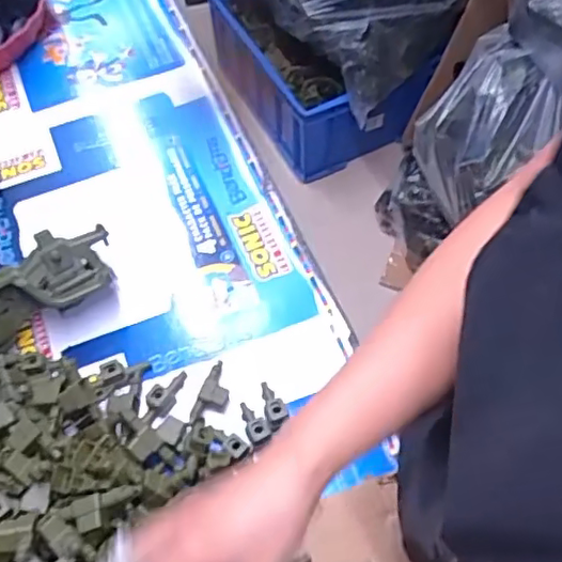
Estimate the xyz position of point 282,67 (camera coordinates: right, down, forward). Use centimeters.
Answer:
(0.1, -49.1, 153.8)

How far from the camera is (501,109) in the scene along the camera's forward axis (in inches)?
41.83

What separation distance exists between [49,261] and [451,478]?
1.320ft

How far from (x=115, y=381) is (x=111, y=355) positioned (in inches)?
1.60

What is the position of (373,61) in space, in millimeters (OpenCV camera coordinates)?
(185, -440, 1347)

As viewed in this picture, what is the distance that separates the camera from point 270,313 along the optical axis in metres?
0.617

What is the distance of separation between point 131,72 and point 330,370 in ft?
1.500

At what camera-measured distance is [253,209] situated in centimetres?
67.1

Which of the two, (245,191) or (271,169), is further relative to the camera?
(271,169)

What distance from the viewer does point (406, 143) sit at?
165.6 cm

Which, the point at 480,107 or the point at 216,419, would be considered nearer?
the point at 216,419

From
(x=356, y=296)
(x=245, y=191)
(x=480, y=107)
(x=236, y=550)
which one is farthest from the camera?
(x=356, y=296)

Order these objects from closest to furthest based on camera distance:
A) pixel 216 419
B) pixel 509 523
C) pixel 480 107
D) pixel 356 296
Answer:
pixel 509 523 → pixel 216 419 → pixel 480 107 → pixel 356 296

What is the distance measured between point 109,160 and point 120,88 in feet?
0.356

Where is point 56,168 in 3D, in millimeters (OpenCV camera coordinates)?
(-251, -123, 713)

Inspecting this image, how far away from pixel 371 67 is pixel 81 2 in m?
0.660

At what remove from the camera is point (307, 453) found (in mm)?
339

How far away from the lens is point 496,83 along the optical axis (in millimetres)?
1059

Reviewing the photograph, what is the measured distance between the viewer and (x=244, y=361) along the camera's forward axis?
574mm

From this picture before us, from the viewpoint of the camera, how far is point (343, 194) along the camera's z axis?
172.3 centimetres

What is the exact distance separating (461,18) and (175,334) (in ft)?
3.427

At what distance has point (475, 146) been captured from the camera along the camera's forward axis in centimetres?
108.2

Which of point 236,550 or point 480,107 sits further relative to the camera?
point 480,107
